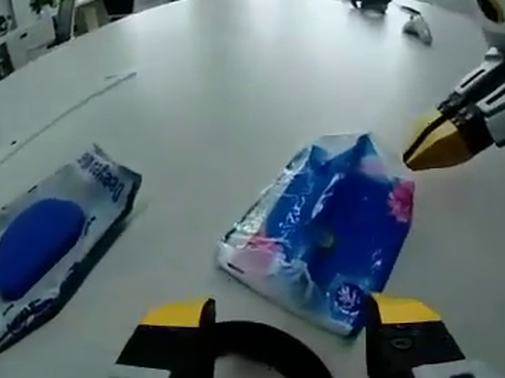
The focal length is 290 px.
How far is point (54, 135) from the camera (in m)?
0.299
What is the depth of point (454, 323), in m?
0.150
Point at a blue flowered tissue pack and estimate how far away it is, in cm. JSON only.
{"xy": [318, 243], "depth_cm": 17.7}
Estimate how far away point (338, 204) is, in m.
0.193
